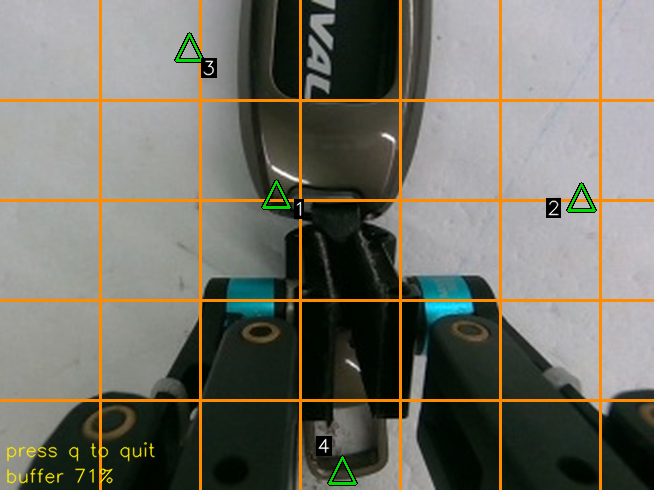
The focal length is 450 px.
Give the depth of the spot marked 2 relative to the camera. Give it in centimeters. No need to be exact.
11
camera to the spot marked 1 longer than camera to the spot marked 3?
nope
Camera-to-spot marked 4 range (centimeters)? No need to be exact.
11
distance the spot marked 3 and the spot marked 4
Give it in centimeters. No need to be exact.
11
